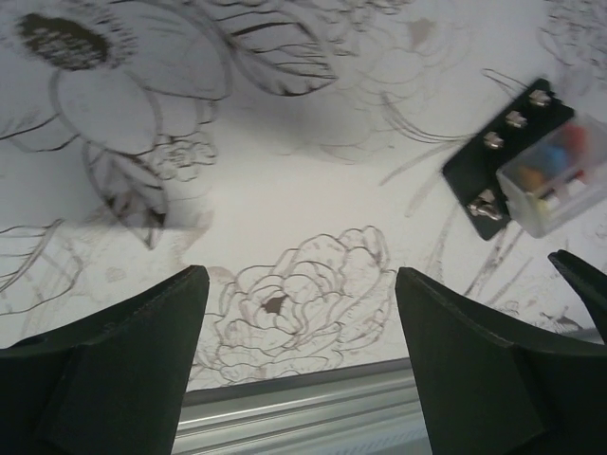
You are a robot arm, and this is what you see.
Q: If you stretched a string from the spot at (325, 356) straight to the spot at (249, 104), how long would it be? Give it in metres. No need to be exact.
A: roughly 0.19 m
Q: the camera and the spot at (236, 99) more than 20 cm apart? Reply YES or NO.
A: NO
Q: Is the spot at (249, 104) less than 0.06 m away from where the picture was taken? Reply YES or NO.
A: NO
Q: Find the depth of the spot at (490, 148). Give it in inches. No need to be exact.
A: 8 in from the camera.
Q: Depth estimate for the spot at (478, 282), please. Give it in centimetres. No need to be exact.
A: That's 29 cm.
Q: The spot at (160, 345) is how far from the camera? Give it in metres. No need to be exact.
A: It's about 0.10 m away.
